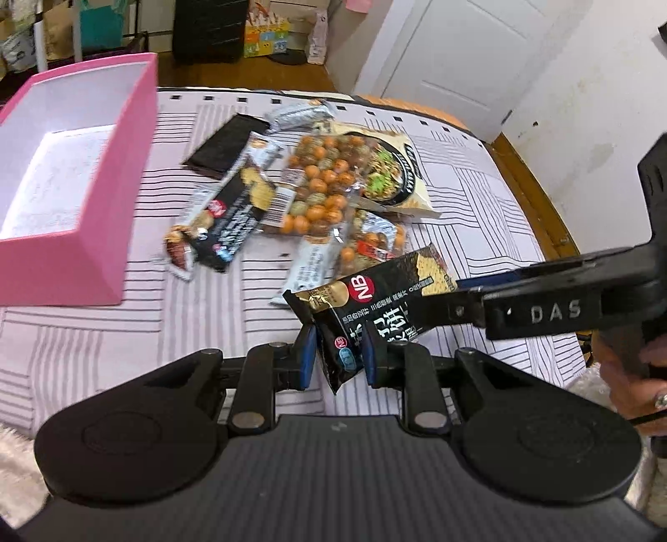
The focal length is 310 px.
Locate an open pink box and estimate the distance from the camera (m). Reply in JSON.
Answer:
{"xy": [75, 167], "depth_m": 0.282}

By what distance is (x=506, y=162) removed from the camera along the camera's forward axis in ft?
5.35

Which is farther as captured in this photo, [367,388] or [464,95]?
[464,95]

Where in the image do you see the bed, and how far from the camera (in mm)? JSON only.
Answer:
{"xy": [480, 200], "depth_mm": 454}

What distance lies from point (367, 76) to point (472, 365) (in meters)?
1.42

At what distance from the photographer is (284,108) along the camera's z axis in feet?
1.33

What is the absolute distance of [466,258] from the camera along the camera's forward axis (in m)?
0.38

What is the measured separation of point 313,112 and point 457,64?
1.24 metres

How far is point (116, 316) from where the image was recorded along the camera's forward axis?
22.2 cm

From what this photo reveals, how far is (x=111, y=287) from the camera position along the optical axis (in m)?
0.20

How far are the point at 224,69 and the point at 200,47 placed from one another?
0.18 metres

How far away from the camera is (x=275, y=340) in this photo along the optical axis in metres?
0.26

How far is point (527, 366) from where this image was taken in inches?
12.42

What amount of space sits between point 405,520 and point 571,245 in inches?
68.66

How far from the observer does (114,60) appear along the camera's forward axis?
0.26 m

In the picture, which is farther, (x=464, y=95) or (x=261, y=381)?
(x=464, y=95)

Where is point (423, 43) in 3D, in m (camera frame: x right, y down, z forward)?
(0.379, -0.938, 1.091)

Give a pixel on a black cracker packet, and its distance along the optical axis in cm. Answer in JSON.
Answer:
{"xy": [371, 309], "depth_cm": 16.7}

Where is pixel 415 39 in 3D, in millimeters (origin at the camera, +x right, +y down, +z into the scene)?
(339, -939, 1072)

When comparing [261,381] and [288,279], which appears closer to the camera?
[261,381]
